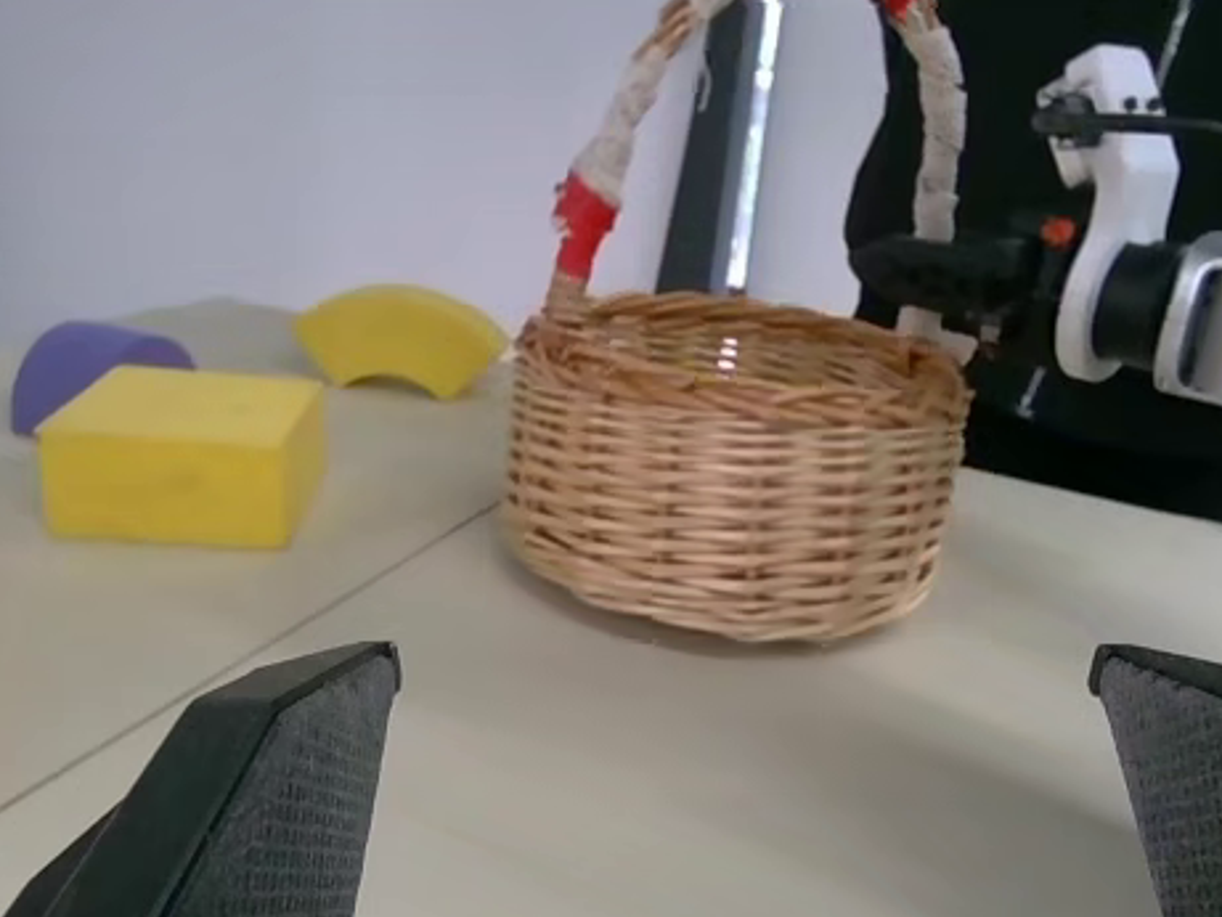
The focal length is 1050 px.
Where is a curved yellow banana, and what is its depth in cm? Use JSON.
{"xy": [425, 337], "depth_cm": 69.6}
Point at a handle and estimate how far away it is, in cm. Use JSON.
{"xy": [589, 197], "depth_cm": 41.6}
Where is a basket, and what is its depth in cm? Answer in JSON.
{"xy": [738, 467], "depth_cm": 38.8}
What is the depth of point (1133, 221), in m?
0.406
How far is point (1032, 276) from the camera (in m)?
0.425
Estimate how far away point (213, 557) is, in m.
0.475
